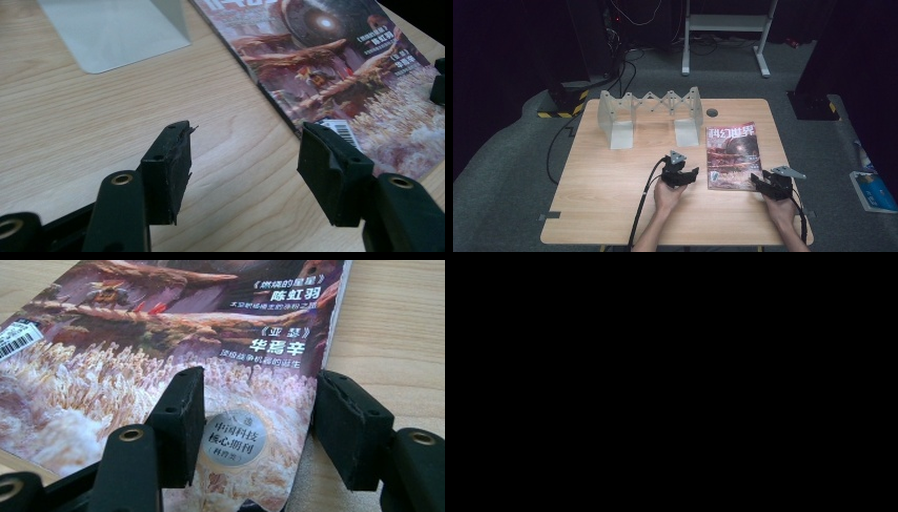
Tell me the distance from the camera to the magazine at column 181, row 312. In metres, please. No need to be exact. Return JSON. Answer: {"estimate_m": 0.14}
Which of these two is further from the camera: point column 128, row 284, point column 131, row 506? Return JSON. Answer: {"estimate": "point column 128, row 284"}
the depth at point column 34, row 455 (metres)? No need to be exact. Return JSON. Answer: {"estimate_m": 0.11}
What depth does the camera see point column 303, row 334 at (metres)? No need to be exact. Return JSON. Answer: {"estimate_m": 0.11}
